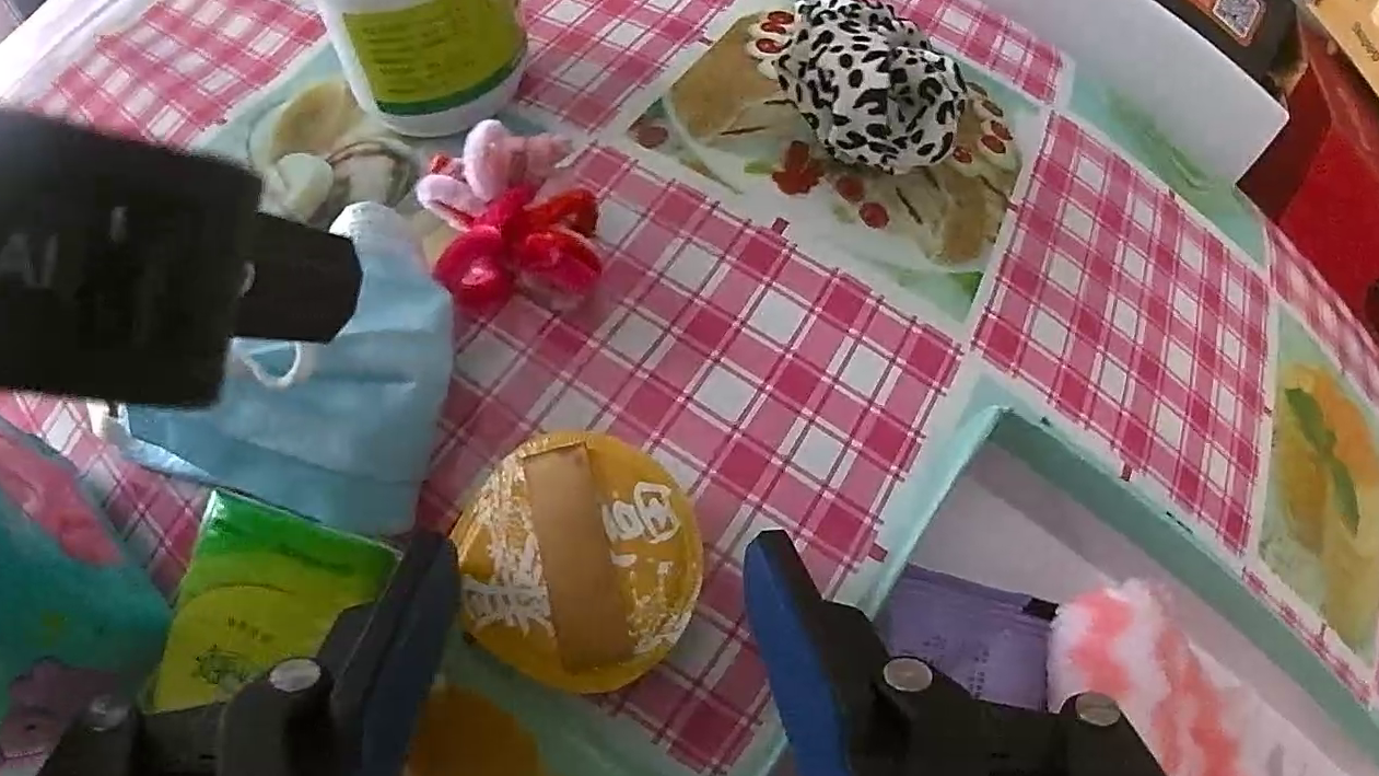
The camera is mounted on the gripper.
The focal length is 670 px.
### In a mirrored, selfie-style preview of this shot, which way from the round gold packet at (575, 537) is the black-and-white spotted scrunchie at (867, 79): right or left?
Left

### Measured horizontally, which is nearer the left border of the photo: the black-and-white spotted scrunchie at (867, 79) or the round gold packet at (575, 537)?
The round gold packet

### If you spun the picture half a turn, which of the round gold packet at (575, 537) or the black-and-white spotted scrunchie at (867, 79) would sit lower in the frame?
The black-and-white spotted scrunchie

